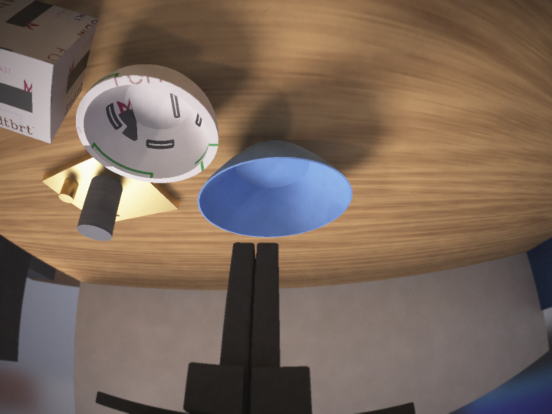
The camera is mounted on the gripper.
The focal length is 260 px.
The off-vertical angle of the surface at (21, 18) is 0 deg.
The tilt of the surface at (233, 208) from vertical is 35 deg.
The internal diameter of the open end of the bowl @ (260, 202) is 0.11 metres.
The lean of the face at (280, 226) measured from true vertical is 31 deg.
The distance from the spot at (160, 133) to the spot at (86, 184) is 0.10 metres.
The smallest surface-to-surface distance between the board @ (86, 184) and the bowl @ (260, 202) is 0.05 metres.
